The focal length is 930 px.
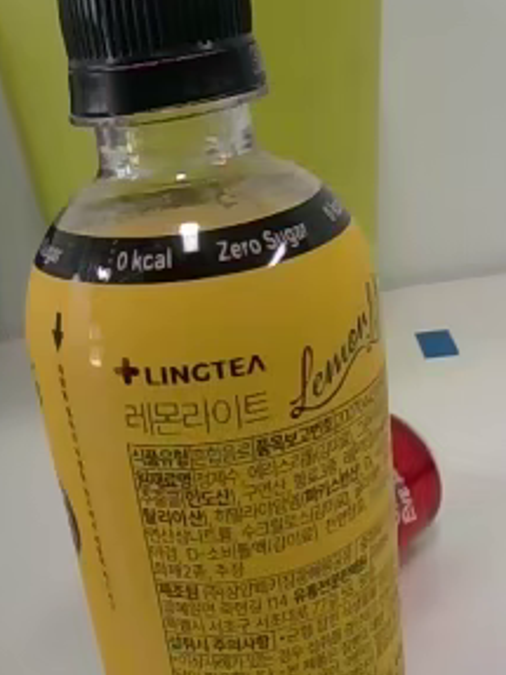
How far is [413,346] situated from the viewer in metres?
0.530

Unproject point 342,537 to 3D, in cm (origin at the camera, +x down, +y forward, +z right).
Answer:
(3.4, 15.7, 1.5)

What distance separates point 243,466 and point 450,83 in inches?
18.71

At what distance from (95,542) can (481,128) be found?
48.4cm

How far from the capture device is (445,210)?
0.603 metres

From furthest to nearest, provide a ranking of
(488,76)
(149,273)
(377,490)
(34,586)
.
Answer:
(488,76) > (34,586) > (377,490) > (149,273)

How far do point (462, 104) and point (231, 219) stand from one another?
47.1 centimetres

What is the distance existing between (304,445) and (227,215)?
38 millimetres

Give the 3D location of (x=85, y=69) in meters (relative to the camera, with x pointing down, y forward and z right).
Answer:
(-0.041, 0.144, -0.026)

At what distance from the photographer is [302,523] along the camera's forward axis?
0.497ft

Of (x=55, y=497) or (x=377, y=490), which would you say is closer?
(x=377, y=490)

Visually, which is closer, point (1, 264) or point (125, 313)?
point (125, 313)

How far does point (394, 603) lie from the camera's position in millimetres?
179

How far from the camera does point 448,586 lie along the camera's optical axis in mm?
326

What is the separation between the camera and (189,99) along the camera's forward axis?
14.1 cm

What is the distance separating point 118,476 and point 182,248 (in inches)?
1.52

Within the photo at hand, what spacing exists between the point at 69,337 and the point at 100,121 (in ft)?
0.111

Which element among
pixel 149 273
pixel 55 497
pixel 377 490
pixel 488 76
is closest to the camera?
pixel 149 273

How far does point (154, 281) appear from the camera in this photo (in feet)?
0.453

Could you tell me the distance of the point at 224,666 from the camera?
0.160 metres

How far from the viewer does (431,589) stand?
32.6 centimetres

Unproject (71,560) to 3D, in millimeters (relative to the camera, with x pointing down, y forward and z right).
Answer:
(91, 365, -74)

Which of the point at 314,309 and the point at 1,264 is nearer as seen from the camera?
the point at 314,309
